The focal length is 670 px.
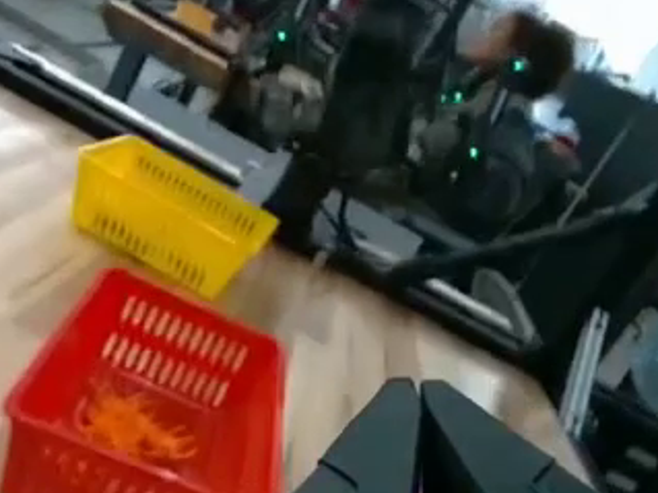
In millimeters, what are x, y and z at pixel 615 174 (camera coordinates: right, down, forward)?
(1643, -411, 3777)

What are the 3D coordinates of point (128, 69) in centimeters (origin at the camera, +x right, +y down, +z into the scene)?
(-50.7, -44.9, 176.7)

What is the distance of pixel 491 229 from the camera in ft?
6.72

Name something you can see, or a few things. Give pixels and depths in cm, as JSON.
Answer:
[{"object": "baskets", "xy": [157, 413], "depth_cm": 37.1}]

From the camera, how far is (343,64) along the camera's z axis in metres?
0.57

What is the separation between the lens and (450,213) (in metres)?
2.09

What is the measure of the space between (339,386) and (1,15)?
182.25 inches

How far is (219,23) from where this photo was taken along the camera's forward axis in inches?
81.05

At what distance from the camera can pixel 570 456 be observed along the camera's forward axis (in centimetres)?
64.2

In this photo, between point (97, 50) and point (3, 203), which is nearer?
point (3, 203)

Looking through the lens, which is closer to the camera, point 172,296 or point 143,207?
point 172,296

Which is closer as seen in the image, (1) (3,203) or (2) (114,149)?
(1) (3,203)

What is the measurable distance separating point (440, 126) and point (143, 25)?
1315 mm

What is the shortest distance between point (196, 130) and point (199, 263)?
1.28 m

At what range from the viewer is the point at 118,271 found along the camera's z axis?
38.1cm

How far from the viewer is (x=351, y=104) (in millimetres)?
578

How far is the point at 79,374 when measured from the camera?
358 mm

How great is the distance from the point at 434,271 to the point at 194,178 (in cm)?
29.8
